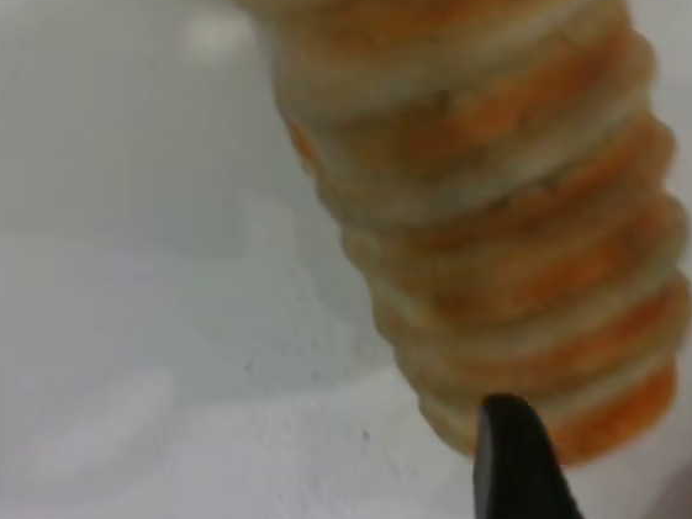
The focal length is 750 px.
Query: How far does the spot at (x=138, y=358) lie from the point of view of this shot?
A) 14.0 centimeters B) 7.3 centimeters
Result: A
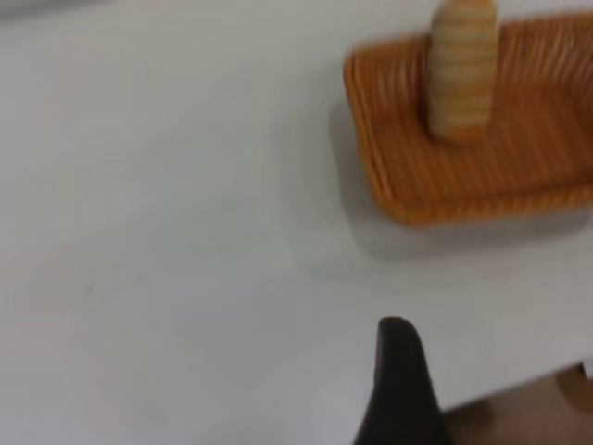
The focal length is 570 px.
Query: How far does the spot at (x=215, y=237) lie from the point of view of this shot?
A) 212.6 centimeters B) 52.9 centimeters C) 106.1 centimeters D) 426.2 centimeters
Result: B
